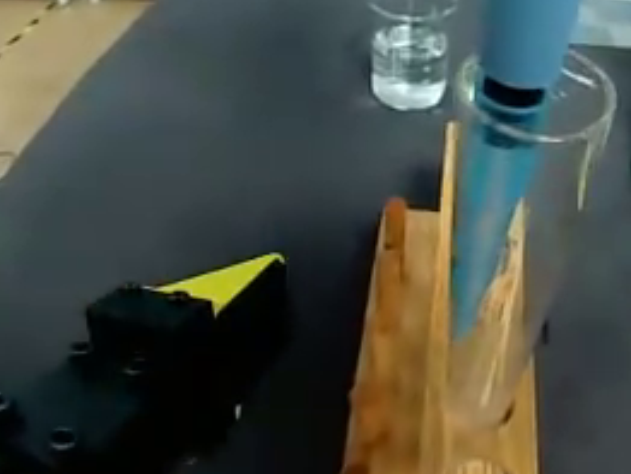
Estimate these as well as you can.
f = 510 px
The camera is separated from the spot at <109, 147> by 0.371 m.
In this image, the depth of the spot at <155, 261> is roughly 0.306 m.
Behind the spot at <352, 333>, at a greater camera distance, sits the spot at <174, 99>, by 0.134 m.
